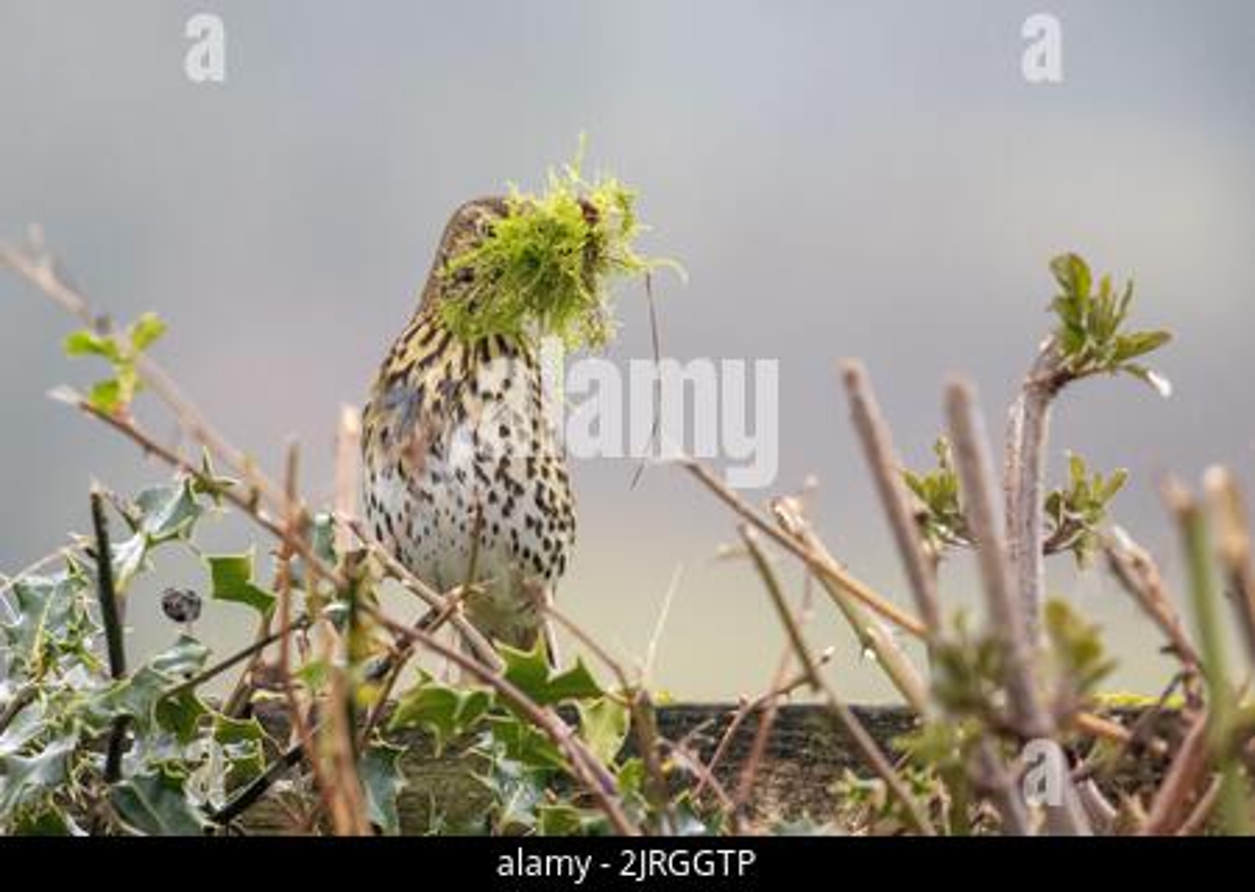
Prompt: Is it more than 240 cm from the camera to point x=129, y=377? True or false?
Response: false

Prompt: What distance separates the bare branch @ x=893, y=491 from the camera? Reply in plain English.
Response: Looks like 108.3 cm.

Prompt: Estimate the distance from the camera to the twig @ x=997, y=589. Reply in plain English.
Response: Looks like 106.6 cm.

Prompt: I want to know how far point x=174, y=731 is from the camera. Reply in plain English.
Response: The depth is 147.1 cm.

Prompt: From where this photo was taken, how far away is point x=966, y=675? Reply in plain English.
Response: I'd say 108.6 cm.

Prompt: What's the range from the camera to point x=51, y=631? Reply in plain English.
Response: Estimated at 152.4 cm.

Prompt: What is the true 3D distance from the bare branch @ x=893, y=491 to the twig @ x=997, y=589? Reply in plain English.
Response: About 4.7 cm, straight-line.

